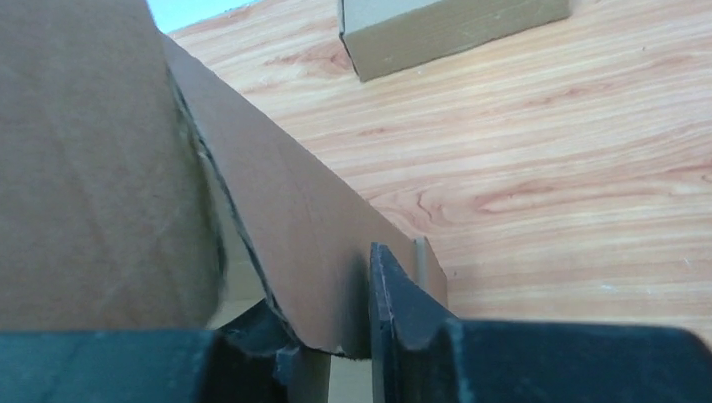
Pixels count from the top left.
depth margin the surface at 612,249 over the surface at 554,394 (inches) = 8.5
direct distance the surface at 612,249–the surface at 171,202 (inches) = 9.6
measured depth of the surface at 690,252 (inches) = 9.1
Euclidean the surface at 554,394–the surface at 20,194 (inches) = 3.1
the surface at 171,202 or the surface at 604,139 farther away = surface at 604,139
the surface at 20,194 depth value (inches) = 2.6
